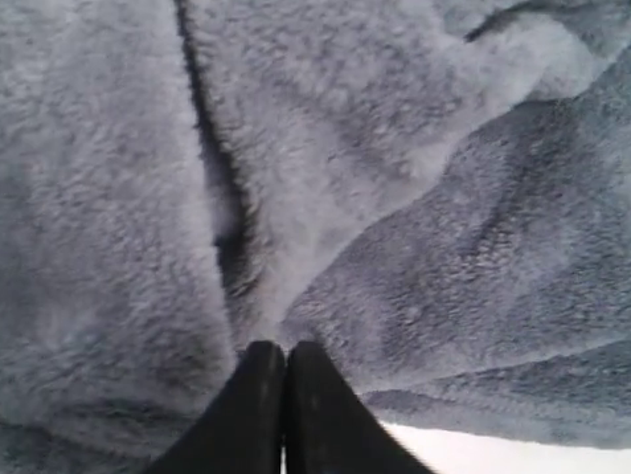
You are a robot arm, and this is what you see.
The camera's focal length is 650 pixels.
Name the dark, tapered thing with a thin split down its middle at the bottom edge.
the gripper
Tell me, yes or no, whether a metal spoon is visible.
no
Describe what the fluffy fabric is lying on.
a white surface
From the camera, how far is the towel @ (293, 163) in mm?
153 mm
